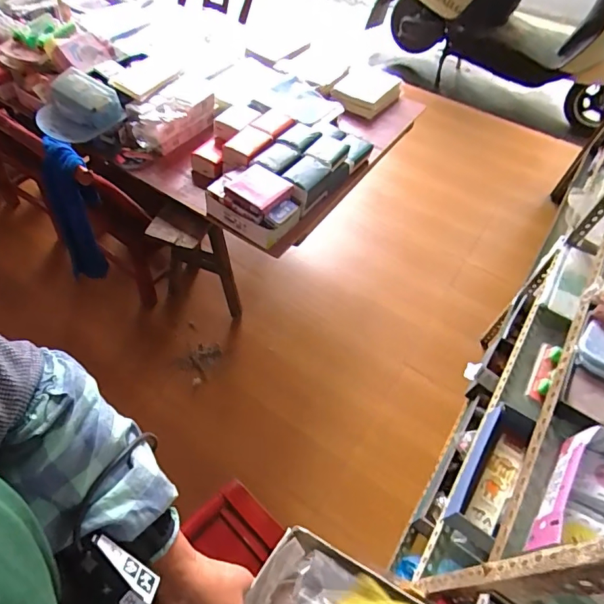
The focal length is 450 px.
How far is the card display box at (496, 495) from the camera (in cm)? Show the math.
Opposite edges: (510, 407), (462, 545)
Real size ≈ 26.2 cm
Size in pixels = √((510 − 462)² + (545 − 407)²) = 146 px
Distance = focal length × real size ÷ size in pixels = 450 × 26.2 ÷ 146 = 80.8 cm
